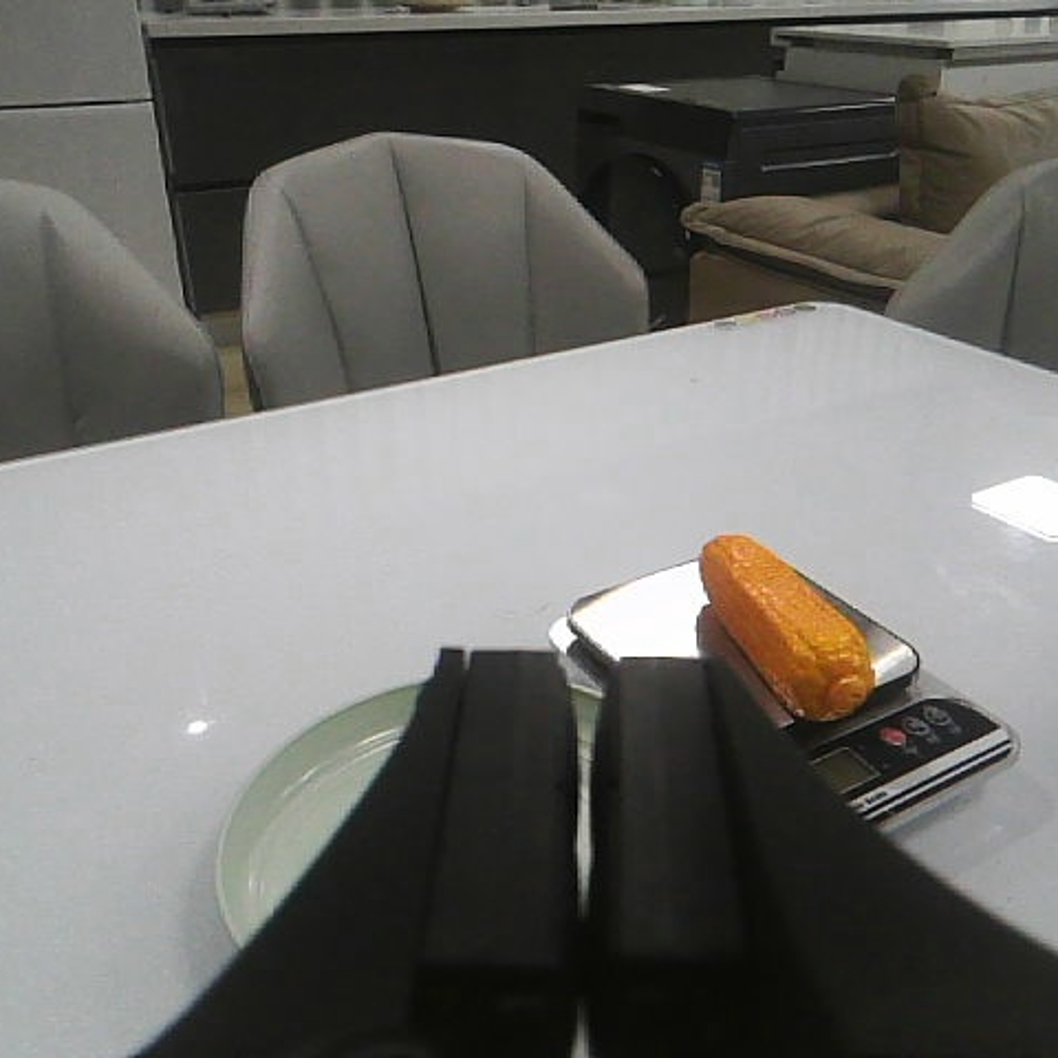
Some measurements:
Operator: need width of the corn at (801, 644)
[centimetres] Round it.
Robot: 4 cm
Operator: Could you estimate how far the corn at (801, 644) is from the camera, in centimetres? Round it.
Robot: 48 cm
